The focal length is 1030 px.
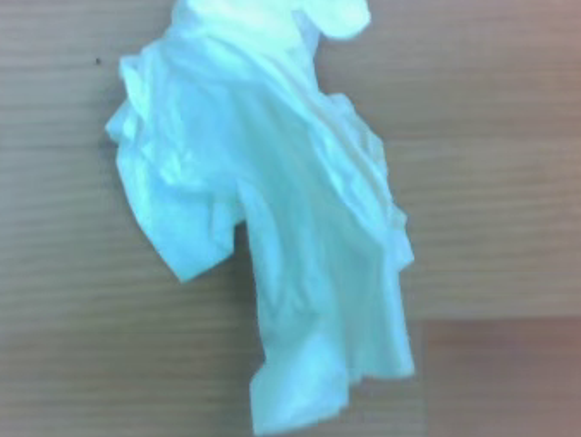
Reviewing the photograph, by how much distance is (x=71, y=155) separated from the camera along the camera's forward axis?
0.242 metres

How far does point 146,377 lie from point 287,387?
0.045 m

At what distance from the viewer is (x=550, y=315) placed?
25.9 cm

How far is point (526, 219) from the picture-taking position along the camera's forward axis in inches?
10.12

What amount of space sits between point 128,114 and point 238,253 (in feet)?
0.139

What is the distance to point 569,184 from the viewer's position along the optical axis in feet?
0.848

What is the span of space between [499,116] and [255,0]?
7.0 cm

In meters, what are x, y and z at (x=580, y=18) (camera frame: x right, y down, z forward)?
(0.070, -0.049, 0.258)

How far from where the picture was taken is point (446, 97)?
25.3 cm

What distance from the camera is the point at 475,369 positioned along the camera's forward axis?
0.841 feet

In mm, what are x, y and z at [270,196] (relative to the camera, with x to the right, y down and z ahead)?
(-4, -5, 232)

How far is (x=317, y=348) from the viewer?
21.9 centimetres

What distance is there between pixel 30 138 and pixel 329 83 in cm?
7.2

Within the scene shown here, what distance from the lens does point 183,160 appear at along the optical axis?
0.233 metres

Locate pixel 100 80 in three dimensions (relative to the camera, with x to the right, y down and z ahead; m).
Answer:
(-0.045, -0.033, 0.242)

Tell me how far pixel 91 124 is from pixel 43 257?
0.110 feet

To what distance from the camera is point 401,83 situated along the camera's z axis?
252mm

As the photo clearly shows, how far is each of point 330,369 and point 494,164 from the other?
0.234 feet
